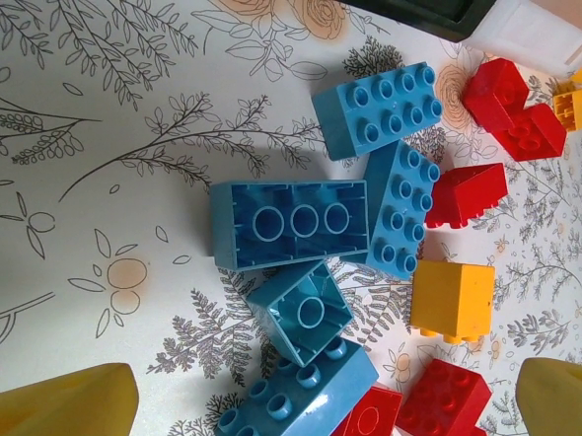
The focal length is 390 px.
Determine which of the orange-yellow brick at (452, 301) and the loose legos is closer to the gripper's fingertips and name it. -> loose legos
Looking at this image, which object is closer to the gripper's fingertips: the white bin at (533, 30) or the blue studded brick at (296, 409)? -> blue studded brick
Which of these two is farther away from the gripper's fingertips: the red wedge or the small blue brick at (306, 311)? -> red wedge
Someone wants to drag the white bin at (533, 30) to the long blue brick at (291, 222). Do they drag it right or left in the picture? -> left
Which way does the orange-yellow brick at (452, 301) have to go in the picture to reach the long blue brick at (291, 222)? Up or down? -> up
